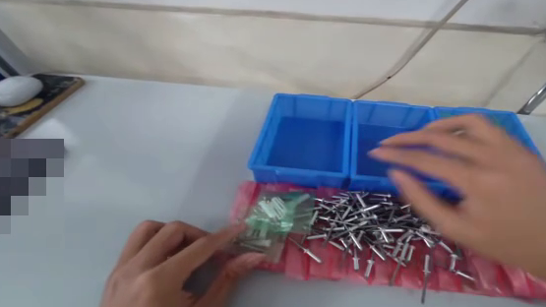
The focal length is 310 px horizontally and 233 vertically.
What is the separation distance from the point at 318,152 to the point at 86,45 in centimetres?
48.1

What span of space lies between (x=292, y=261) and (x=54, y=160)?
0.319 m

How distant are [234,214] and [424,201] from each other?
0.177 metres

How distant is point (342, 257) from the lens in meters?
0.272

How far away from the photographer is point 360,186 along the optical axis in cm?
30.8

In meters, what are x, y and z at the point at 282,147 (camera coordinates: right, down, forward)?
(0.013, -0.011, 0.384)

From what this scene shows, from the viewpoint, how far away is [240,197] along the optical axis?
1.083 ft

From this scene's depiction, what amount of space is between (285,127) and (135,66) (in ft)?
1.149

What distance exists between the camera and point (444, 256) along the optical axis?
265mm

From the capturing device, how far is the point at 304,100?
38.2cm

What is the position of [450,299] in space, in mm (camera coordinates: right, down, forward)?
(146, 156, 256)

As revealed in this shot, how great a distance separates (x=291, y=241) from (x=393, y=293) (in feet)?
0.319

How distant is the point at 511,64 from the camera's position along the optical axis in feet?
1.392

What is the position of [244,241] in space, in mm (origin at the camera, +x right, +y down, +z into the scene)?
(-23, 100, 289)

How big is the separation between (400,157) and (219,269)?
17.6 cm

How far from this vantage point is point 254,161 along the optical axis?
31.6 centimetres

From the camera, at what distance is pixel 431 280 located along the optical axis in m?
0.258

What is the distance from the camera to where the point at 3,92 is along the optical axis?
0.433m

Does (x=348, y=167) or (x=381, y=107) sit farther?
(x=381, y=107)
